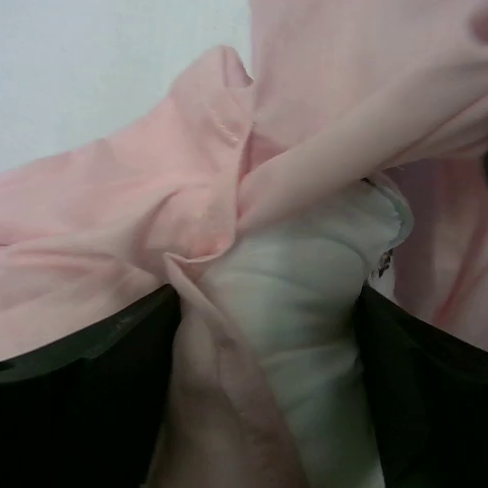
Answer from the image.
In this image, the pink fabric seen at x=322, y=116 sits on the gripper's right.
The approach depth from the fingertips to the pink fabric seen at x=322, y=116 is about 14 millimeters.
